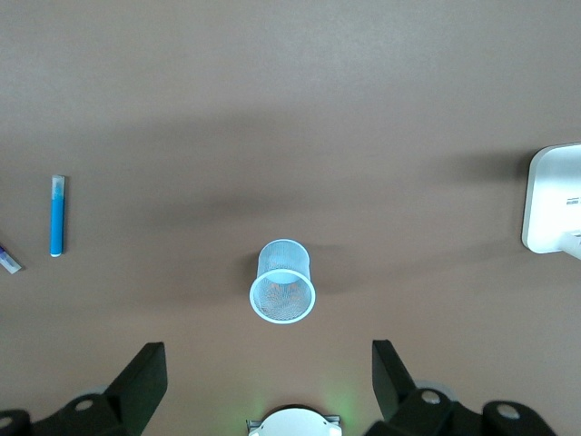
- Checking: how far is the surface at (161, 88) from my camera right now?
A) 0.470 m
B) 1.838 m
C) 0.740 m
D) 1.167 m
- A
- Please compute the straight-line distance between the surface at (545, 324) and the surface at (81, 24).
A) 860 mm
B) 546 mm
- A
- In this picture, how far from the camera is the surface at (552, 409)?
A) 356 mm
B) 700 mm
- B
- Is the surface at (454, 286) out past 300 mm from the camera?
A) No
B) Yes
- B
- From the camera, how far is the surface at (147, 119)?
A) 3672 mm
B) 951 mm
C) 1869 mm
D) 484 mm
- D
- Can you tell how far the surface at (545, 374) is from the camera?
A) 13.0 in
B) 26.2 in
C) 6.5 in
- B
